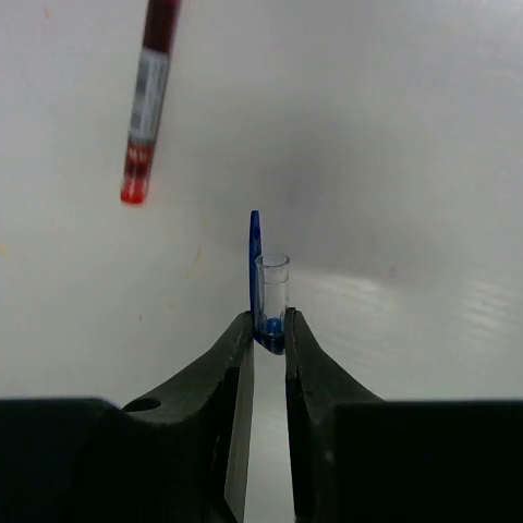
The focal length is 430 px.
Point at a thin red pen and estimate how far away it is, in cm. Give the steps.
Location: (155, 65)
Edge pixels: (134, 98), (162, 103)
Size in pixels = √((162 - 134)² + (103 - 98)²) = 28 px
Real size ≈ 1.0 cm
Depth = focal length × real size / size in pixels = 430 × 1.0 / 28 = 15.4 cm
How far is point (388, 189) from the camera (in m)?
0.157
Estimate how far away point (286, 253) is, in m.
0.176
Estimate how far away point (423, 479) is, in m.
0.030
